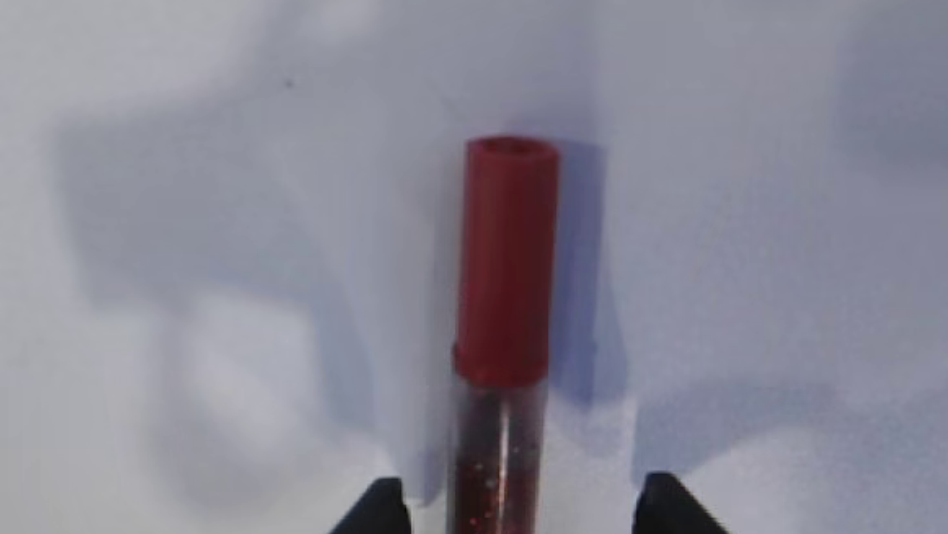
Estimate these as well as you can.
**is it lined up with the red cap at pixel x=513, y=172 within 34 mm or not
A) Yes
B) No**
B

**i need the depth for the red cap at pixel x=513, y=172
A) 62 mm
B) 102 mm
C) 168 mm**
B

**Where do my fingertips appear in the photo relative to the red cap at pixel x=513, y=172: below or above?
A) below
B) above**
A

